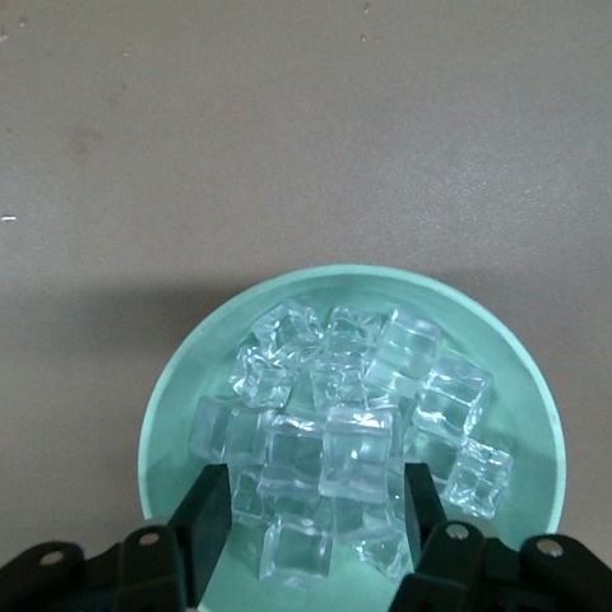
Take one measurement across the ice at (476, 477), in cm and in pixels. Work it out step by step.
Physical size ≈ 1.9 cm
Edges: (452, 467), (503, 489)
Size in the image = √((503 − 452)² + (489 − 467)²) = 56 px
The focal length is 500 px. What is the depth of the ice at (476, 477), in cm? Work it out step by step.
Distance from the camera = focal length × physical size ÷ size in the image = 500 × 1.9 ÷ 56 = 17.0 cm
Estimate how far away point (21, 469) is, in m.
0.21
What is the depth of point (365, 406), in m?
0.18
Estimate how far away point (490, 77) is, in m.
0.19
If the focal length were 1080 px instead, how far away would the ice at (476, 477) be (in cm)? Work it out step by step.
Distance from the camera = focal length × physical size ÷ size in the image = 1080 × 1.9 ÷ 56 = 36.6 cm
